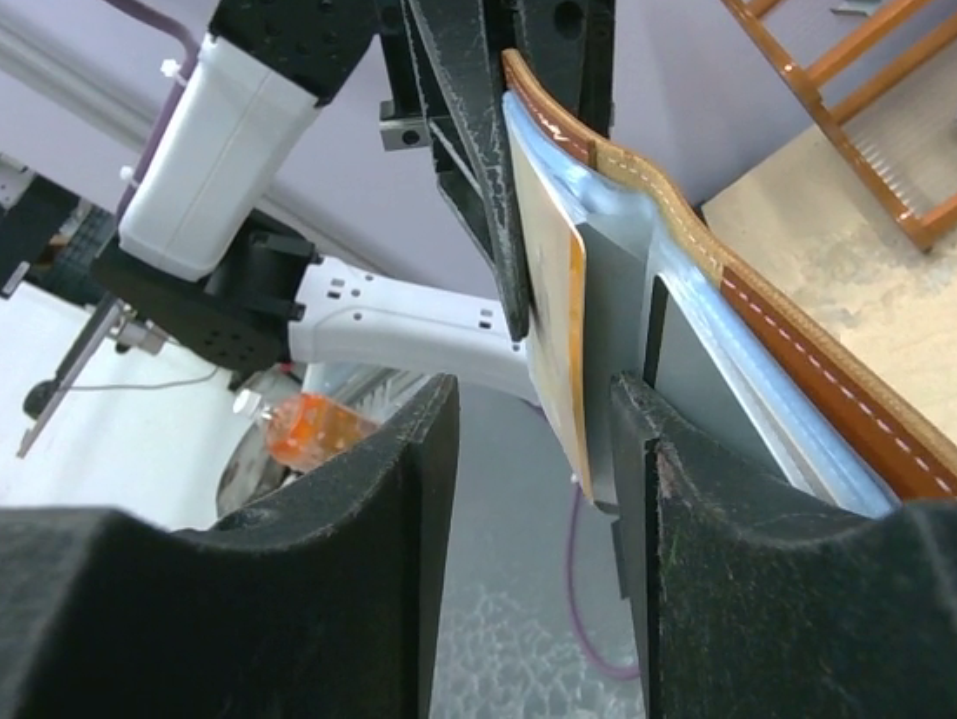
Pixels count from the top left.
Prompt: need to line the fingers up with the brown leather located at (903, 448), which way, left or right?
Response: Right.

